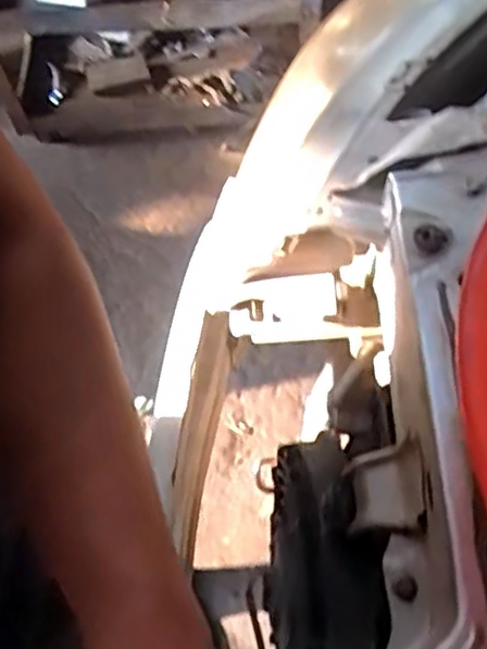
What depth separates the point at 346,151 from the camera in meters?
0.568

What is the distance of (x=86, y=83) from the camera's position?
175.0 centimetres

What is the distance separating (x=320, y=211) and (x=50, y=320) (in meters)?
0.275

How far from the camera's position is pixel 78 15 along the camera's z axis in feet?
4.566

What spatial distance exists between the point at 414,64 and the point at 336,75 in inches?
3.02

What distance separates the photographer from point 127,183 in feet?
5.611

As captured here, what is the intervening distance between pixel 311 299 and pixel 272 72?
114.4 cm

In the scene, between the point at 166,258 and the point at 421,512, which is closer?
the point at 421,512

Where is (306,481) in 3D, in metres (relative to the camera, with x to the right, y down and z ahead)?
(0.054, 0.131, 0.642)

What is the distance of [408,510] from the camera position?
532mm

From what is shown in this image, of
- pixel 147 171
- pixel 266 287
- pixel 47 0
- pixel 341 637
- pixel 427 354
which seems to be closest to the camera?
pixel 427 354

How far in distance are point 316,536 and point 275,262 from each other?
0.226 meters

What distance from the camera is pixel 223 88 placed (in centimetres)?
172.4

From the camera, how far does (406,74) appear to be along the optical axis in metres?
0.566

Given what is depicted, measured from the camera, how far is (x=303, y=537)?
619 millimetres

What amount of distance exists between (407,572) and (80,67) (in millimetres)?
1553

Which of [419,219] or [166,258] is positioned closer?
[419,219]

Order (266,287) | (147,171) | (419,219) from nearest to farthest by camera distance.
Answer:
(419,219) < (266,287) < (147,171)

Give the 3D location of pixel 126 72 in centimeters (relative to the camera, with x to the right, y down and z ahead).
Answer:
(-29.5, -63.2, 177.2)

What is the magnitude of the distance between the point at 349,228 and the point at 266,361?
1008mm

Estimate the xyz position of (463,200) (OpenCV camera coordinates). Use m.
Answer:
(0.164, -0.092, 0.530)

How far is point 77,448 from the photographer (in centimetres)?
37.1

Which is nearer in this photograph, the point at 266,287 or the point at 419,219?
the point at 419,219
